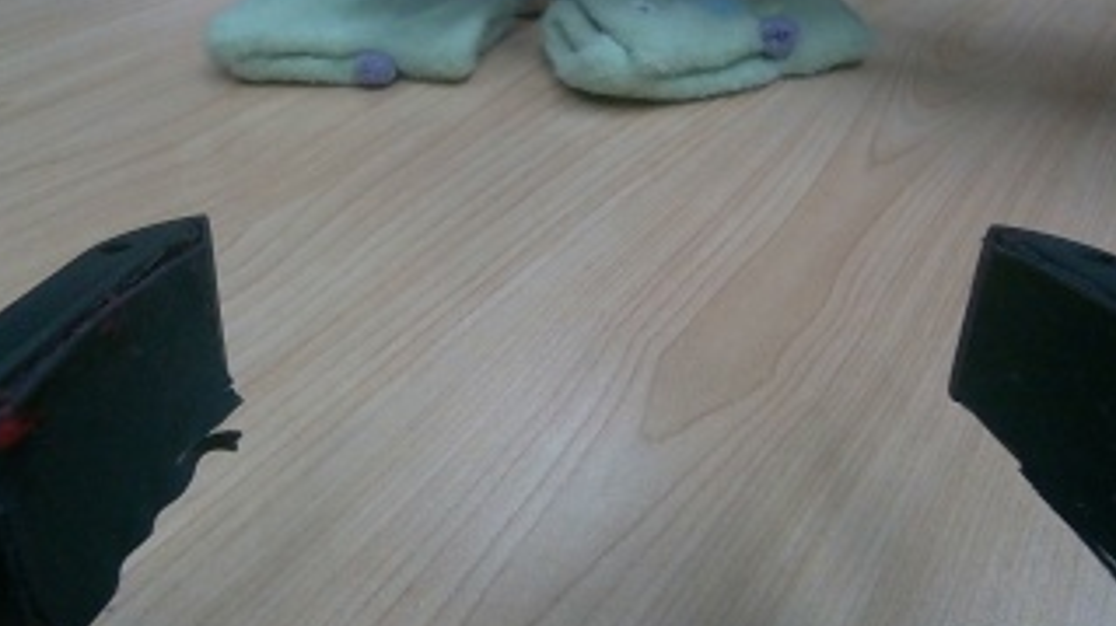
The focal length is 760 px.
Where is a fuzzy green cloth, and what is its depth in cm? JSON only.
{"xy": [648, 40], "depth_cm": 25.7}
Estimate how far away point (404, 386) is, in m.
0.170
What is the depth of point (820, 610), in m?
0.127
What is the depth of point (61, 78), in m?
0.314
